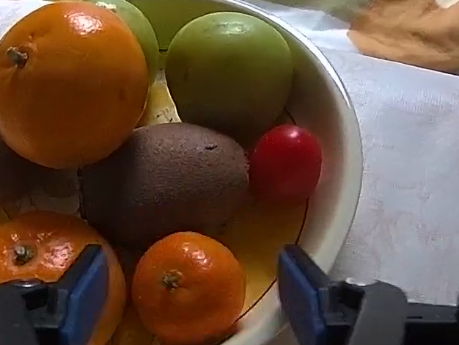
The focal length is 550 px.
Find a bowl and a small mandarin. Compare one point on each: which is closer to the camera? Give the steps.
Bowl: pixel (342, 147), depth ≈ 19.9 cm
Small mandarin: pixel (188, 290), depth ≈ 17.2 cm
Compare the depths: 17.2 < 19.9
Closer to the camera: small mandarin
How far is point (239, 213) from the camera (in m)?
0.22
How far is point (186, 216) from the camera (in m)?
0.19
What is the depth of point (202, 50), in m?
0.22
